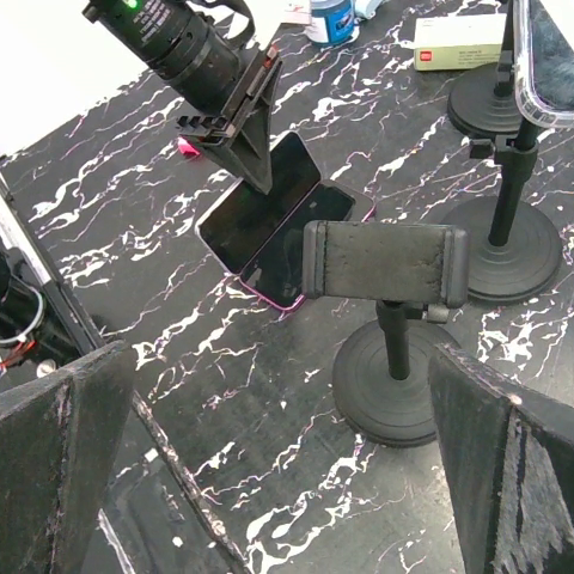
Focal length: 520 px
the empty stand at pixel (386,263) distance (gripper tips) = 10.5 centimeters
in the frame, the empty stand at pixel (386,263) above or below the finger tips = above
